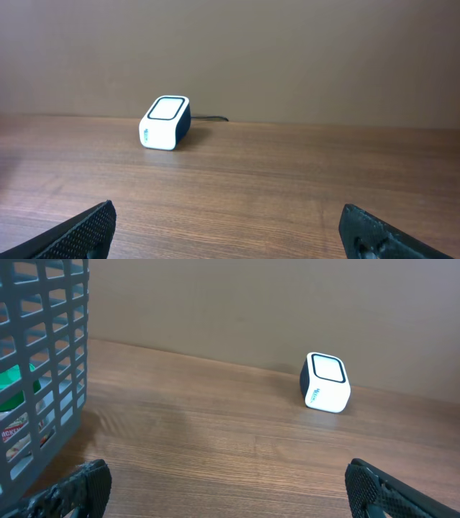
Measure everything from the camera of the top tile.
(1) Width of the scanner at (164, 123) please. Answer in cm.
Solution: 11.4 cm
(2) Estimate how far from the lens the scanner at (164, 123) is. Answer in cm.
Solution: 50.0 cm
